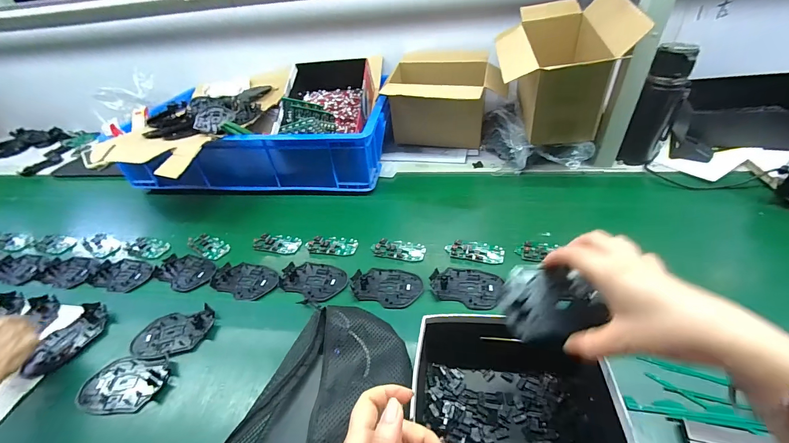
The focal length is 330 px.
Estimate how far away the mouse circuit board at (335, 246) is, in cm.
63.7
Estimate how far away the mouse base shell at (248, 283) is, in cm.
58.9
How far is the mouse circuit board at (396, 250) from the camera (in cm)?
61.1
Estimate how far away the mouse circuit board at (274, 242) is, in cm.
65.3
